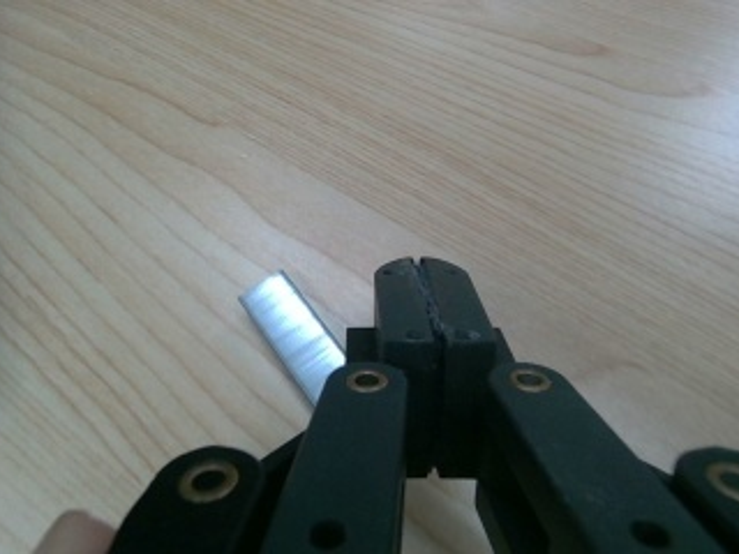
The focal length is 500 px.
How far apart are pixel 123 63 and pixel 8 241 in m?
0.076

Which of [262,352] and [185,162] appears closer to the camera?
[262,352]

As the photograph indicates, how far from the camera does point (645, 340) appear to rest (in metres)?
0.116

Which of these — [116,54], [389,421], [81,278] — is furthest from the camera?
[116,54]

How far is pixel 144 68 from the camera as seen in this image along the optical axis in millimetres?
177

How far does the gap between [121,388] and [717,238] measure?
153mm

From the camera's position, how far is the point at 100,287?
0.439 ft

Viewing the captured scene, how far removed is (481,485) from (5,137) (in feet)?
0.591

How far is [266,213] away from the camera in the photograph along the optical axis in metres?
0.141

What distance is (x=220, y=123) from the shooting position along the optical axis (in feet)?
0.526

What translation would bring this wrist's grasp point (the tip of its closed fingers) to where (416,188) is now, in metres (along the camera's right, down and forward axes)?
(0.003, -0.032, 0.030)

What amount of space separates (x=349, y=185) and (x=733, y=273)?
101mm

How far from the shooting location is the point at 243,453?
0.061 m

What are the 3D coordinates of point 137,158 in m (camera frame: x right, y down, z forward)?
(-0.072, -0.037, 0.156)

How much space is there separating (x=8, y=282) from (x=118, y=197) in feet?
0.121

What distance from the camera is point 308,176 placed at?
5.77 inches

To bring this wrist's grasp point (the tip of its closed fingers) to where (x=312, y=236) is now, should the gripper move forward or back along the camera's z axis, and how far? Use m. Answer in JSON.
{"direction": "forward", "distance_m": 0.024}

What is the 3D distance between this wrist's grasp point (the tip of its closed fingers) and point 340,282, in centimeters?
2.5

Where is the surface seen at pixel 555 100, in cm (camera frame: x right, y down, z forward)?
(5.8, -5.5, 15.5)

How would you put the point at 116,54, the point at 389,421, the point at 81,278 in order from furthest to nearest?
the point at 116,54 → the point at 81,278 → the point at 389,421

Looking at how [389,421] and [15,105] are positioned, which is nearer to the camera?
[389,421]

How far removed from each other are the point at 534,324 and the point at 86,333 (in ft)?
0.365

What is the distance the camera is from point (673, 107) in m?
0.150

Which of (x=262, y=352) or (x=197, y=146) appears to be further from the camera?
(x=197, y=146)

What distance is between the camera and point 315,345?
0.381ft

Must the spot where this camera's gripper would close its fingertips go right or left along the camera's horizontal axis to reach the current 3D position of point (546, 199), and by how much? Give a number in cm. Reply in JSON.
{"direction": "right", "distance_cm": 3.8}

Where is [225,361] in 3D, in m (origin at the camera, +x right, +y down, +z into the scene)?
(-0.034, 0.020, 0.121)
